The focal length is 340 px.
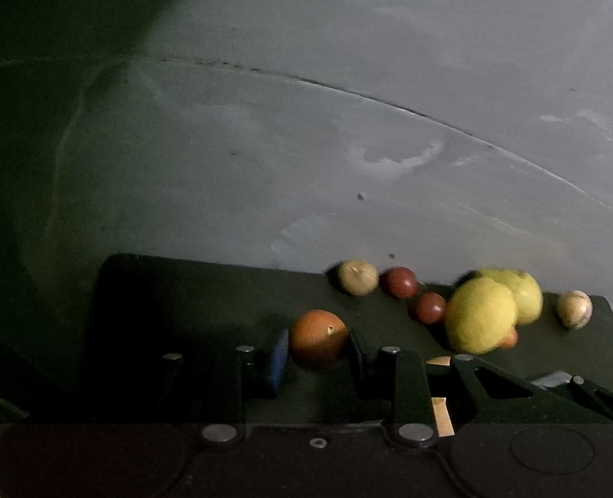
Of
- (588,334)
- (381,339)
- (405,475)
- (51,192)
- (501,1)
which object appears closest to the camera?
(405,475)

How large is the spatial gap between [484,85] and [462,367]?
141mm

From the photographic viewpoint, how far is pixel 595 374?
27.8 cm

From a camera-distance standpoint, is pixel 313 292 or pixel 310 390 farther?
pixel 313 292

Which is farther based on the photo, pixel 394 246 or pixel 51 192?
pixel 394 246

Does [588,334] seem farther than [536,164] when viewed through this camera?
Yes

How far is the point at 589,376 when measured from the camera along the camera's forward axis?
0.275m

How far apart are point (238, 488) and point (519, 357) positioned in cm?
31.8

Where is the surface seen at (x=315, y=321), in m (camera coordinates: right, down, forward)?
(0.004, 0.035, 0.161)

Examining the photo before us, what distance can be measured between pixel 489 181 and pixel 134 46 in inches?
8.70

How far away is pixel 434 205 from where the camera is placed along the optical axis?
0.700 ft

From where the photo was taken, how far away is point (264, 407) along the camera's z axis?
184 mm

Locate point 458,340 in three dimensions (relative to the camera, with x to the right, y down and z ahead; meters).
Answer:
(0.116, 0.070, 0.232)

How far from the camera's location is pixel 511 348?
10.55 inches

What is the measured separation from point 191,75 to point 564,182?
0.264 metres

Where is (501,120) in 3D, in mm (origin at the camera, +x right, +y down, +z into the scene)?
(112, -75, 161)

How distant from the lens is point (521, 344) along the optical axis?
276 mm

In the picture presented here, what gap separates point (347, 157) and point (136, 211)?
0.133 metres

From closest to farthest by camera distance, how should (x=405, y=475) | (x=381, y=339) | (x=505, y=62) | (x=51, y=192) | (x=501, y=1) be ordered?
(x=405, y=475) → (x=501, y=1) → (x=505, y=62) → (x=51, y=192) → (x=381, y=339)

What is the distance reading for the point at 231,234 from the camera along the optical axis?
0.217 meters

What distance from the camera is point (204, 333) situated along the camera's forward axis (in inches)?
7.98

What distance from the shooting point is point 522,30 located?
116 mm

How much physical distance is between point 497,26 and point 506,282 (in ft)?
0.712
